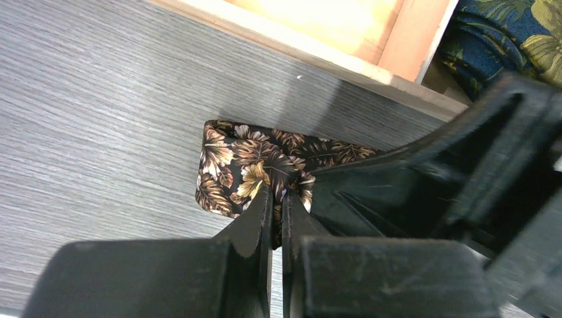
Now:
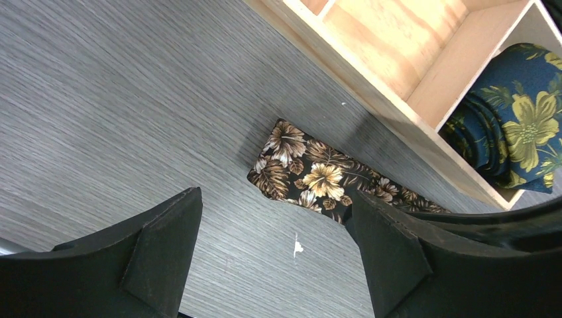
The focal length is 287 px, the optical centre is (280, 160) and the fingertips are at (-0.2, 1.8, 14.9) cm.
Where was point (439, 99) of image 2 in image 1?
[418, 35]
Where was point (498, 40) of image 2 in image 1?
out of view
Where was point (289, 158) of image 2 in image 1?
[217, 169]
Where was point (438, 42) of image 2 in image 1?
out of view
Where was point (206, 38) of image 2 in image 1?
[104, 52]
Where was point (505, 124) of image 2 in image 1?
[525, 43]
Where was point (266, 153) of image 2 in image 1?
[200, 166]
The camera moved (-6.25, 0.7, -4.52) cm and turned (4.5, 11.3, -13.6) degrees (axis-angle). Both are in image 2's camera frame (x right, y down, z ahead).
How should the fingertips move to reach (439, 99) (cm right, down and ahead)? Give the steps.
Match in image 1: (418, 35)
Lens distortion: small
Without the rotation = (418, 35) rotated by (-4.5, -11.3, 13.6) degrees = (371, 95)
Parallax in x = 371 - 439 = -68 px
Pixels from centre = 371 - 280 = 91 px
Depth = (focal length · move right - pixels from centre · move ahead) / parallax = (287 · (-6.25) - 91 · (-4.52)) / (-68) = (-1793.75 - (-411.32)) / (-68) = -1382.43 / (-68) = 20.3 cm
Right of the camera ≈ 11.4 cm
Down from the camera ≈ -4.4 cm
Offset = (right, down, depth) - fingertips = (11.4, -4.4, 20.3) - (-0.2, 1.8, 14.9) = (11.6, -6.2, 5.4) cm
Between the fingers? no
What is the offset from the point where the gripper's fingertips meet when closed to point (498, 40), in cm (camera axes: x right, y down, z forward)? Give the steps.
Match in image 1: out of view, so can't triangulate
Depth ≈ 18.8 cm
Right of the camera ≈ 14.5 cm
Down from the camera ≈ -8.0 cm
Offset = (right, down, depth) - fingertips = (14.5, -8.0, 18.8) - (-0.2, 1.8, 14.9) = (14.7, -9.8, 3.9) cm
Between the fingers? no
